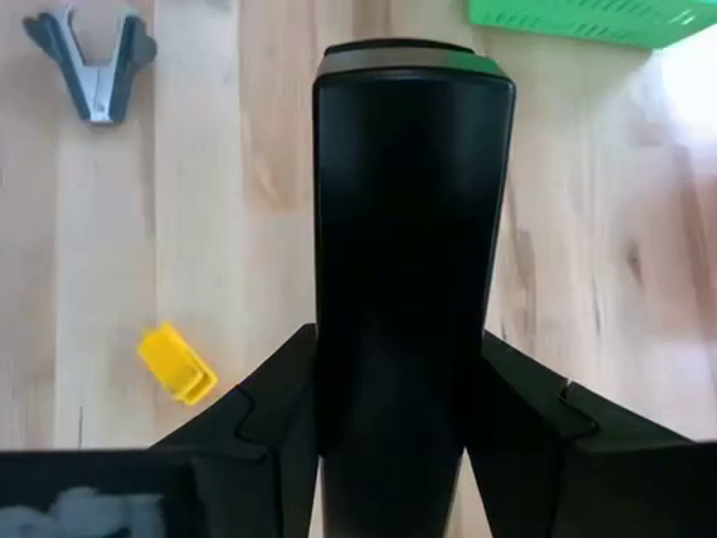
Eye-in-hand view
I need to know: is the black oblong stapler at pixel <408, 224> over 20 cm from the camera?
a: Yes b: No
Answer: b
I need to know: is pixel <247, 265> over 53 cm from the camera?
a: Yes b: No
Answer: b
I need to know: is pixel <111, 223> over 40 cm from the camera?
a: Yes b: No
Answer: b
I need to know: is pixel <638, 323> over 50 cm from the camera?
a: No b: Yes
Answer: a
